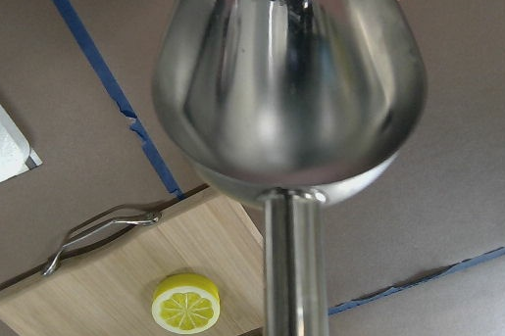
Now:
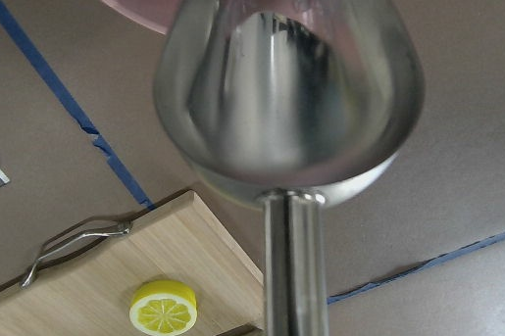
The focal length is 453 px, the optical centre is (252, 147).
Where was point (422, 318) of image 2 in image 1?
[441, 328]
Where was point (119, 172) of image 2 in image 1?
[152, 159]
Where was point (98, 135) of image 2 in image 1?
[136, 119]
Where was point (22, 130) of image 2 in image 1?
[60, 111]
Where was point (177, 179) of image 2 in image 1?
hidden
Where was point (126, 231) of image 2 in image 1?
[154, 220]
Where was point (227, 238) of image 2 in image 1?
[254, 232]
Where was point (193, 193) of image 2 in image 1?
hidden
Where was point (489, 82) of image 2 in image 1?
out of view
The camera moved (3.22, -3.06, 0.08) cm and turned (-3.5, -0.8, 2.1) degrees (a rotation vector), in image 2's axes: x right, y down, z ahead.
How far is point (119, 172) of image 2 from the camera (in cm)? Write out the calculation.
In image 1: (152, 159)
Lens distortion: small
Corrected for the turn = (152, 159) rotated by (3.5, 0.8, -2.1) degrees = (159, 135)
Shift in x = 159 - 119 = 40 px
Pixels from centre = 159 - 252 = -93 px
Depth = (focal length * move right - pixels from centre * move ahead) / shift = (453 * 3.22 - (-93) * 0.08) / 40 = (1458.66 - (-7.44)) / 40 = 1466.1 / 40 = 36.7 cm
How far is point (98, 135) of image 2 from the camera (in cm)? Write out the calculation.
In image 1: (136, 119)
Lens distortion: small
Corrected for the turn = (136, 119) rotated by (3.5, 0.8, -2.1) degrees = (141, 95)
Shift in x = 141 - 98 = 43 px
Pixels from centre = 141 - 252 = -111 px
Depth = (focal length * move right - pixels from centre * move ahead) / shift = (453 * 3.22 - (-111) * 0.08) / 43 = (1458.66 - (-8.88)) / 43 = 1467.54 / 43 = 34.1 cm
